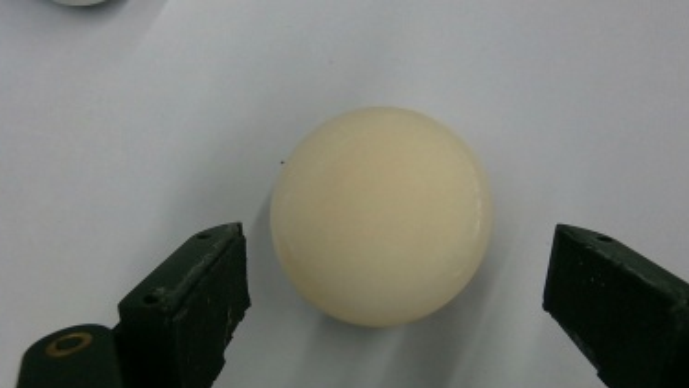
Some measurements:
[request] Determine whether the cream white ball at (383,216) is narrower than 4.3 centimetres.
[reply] No
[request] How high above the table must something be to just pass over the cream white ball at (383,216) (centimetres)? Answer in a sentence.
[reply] Its top is 3.8 centimetres up.
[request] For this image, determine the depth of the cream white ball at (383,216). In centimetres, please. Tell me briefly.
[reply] Roughly 11.1 centimetres.
